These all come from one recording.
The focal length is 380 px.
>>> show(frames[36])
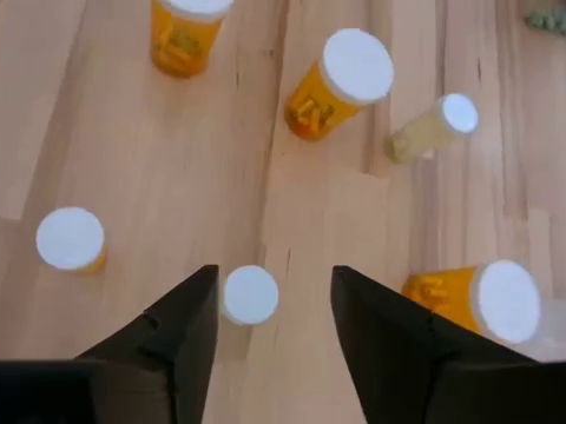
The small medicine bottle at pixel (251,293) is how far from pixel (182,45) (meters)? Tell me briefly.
Around 0.151 m.
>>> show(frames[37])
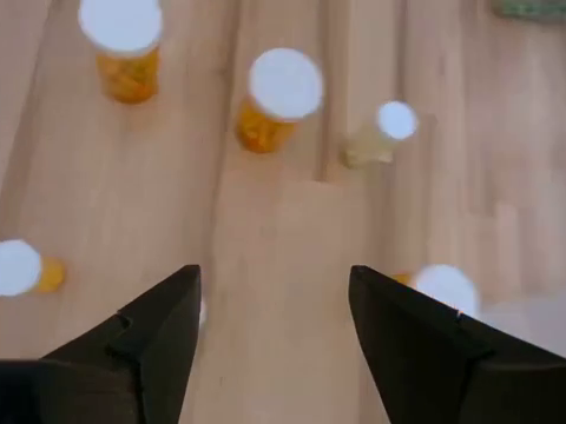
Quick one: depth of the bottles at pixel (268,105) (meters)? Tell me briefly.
Estimated at 0.223 m.
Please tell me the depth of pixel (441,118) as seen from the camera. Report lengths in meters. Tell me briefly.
It's 0.344 m away.
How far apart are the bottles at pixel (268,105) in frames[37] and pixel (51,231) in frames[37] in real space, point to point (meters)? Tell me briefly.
It comes to 0.158 m.
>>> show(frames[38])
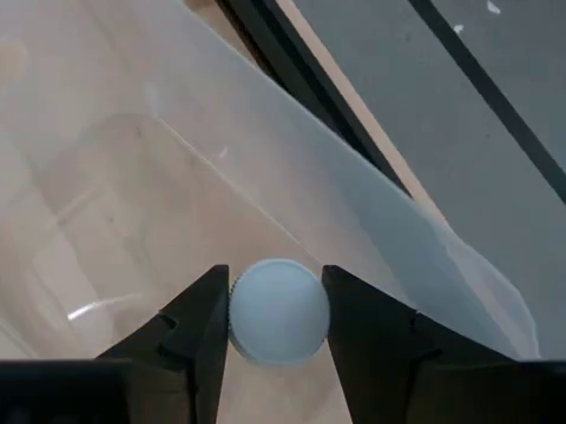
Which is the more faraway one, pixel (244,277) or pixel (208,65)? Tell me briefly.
Pixel (208,65) is further.
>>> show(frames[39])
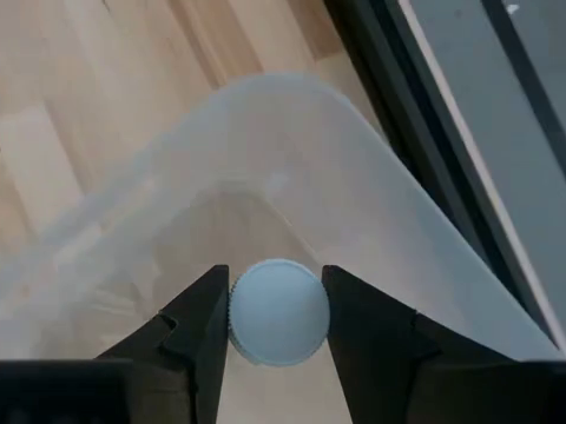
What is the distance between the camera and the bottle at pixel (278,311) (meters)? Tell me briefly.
Looks like 0.094 m.
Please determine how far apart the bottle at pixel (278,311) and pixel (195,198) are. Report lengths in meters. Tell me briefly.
It's about 0.081 m.
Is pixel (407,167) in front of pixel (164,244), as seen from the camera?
no
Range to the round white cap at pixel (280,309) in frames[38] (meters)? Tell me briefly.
The round white cap at pixel (280,309) in frames[38] sits about 0.094 m away.
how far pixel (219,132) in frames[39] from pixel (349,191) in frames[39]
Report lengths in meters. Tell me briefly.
They're about 0.064 m apart.
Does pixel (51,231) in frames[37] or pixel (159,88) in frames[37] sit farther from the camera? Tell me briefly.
Pixel (159,88) in frames[37], by depth.
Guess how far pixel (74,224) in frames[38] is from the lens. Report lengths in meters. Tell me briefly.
Roughly 0.175 m.
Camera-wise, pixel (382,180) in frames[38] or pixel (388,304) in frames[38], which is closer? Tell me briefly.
Should be pixel (388,304) in frames[38].
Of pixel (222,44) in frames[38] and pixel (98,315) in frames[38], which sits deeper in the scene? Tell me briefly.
Pixel (222,44) in frames[38] lies farther out.
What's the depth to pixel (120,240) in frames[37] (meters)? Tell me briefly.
That's 0.241 m.
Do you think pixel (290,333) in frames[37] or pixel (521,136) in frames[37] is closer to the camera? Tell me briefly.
It looks like pixel (290,333) in frames[37] is nearer.
